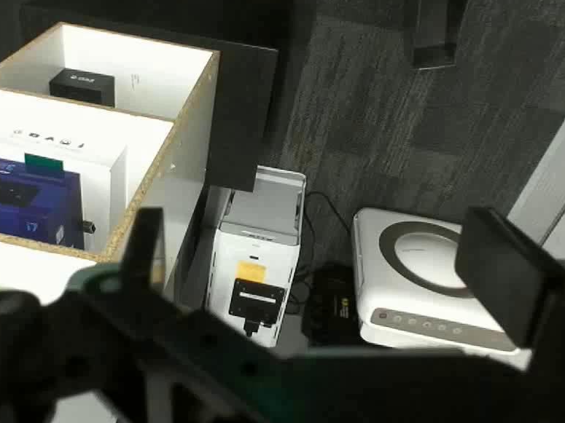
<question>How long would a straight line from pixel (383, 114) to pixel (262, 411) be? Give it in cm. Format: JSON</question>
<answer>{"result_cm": 123.1}</answer>
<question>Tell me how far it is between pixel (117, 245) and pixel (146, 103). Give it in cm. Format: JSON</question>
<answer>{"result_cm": 41.7}</answer>
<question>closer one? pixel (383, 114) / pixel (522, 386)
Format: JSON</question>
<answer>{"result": "pixel (522, 386)"}</answer>
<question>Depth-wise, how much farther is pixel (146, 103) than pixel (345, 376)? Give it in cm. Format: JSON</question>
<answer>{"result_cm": 74.4}</answer>
